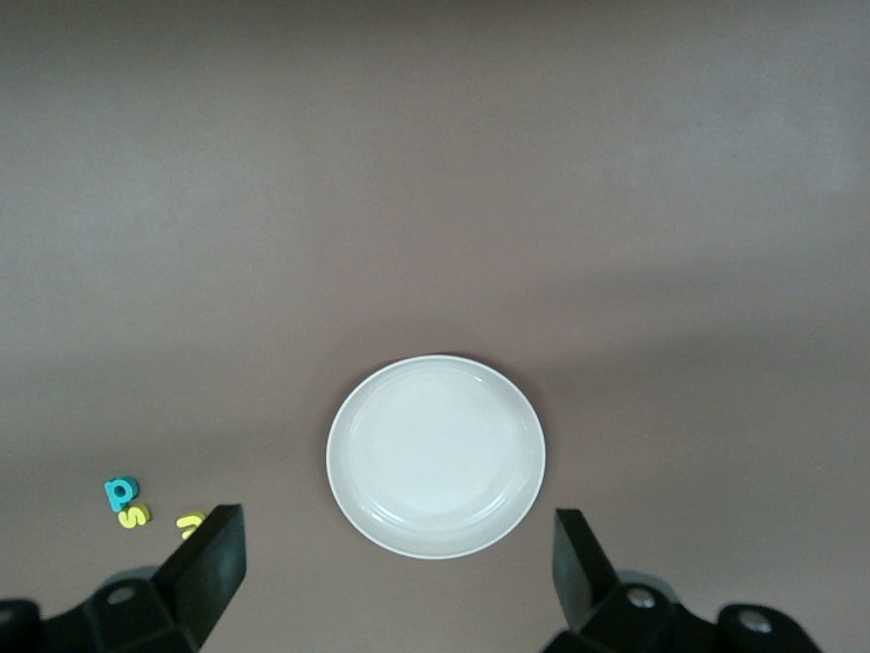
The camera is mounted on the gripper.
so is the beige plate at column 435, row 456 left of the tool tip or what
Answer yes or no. no
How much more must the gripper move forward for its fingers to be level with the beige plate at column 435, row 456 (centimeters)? about 32.6 cm
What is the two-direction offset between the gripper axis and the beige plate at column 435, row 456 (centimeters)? right by 1.1 cm, down by 10.0 cm
